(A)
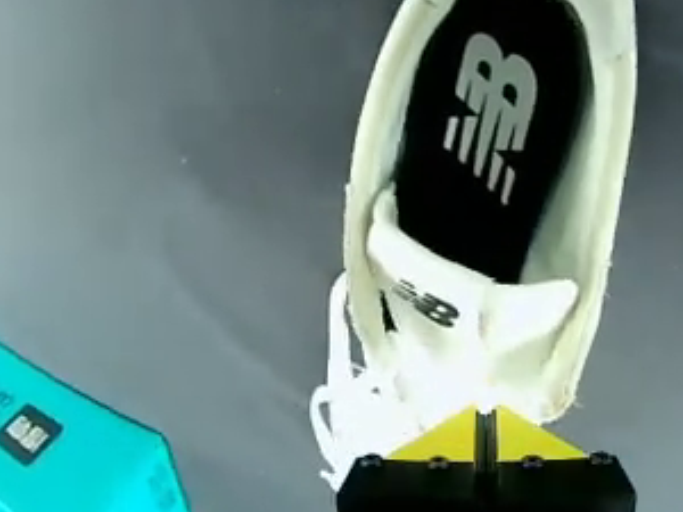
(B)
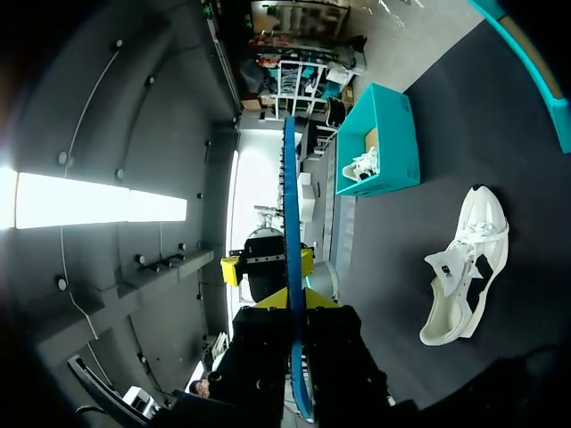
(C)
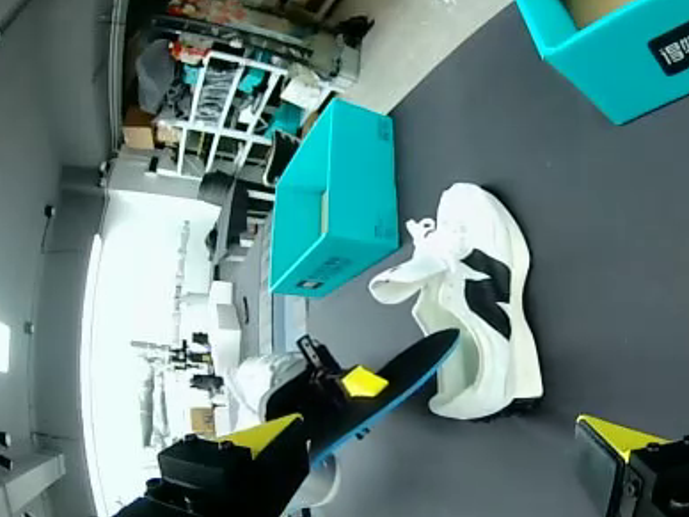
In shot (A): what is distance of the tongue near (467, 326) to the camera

Roughly 112 mm

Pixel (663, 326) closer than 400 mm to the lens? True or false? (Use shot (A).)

True

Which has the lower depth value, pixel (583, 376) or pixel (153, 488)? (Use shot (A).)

Pixel (583, 376)

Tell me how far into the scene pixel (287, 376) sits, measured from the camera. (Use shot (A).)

Roughly 281 mm

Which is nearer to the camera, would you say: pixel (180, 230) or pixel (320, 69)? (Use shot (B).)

Pixel (320, 69)

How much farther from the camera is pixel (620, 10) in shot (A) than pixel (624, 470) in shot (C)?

24 mm

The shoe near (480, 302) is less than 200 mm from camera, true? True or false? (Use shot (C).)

False

